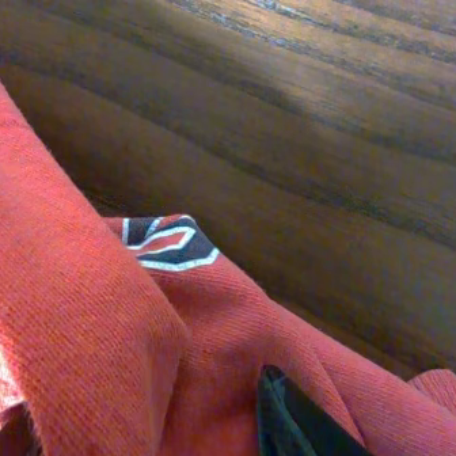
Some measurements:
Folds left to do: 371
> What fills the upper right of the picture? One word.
Wood
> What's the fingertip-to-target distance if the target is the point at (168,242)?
3.7cm
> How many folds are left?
There are 371 folds left to do.
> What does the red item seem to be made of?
Knitted fabric
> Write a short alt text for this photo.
A close-up of crumpled red fabric with a black and white printed design, lying on a dark wooden surface.
